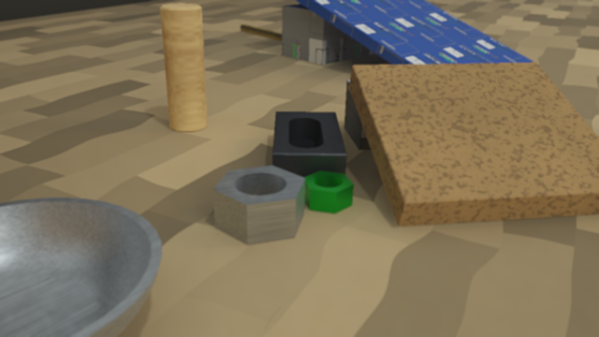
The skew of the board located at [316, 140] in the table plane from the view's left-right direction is 89°.
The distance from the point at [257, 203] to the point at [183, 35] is 134 mm.
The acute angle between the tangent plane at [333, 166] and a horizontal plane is 90°.
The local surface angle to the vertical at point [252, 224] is 0°.
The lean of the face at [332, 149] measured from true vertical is 89°.
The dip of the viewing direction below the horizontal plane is 24°.
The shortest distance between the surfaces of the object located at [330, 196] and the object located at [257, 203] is 5 mm.
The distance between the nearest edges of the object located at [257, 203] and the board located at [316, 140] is 14 mm.
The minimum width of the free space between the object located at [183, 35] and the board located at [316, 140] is 44 mm.
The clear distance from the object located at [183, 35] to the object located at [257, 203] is 96 mm.
